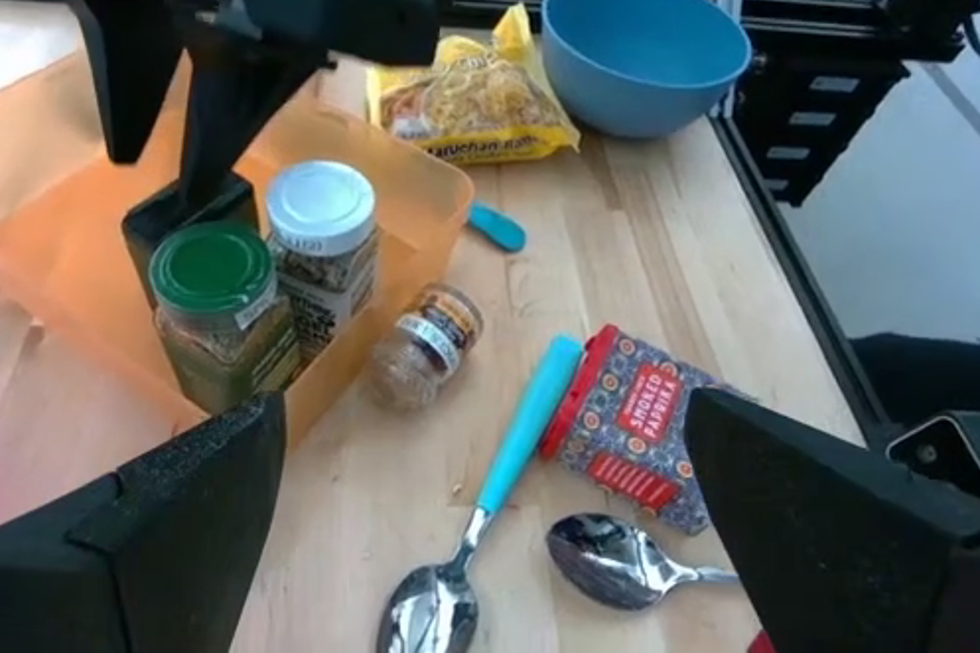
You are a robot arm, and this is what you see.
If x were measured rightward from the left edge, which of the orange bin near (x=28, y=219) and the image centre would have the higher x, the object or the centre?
the centre

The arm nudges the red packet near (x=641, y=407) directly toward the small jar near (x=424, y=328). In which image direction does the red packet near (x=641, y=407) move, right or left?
left

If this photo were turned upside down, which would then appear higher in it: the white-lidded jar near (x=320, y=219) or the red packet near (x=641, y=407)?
the red packet

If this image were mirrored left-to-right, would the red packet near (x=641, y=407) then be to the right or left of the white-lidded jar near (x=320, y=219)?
left

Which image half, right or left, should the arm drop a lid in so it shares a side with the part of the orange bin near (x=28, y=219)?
left

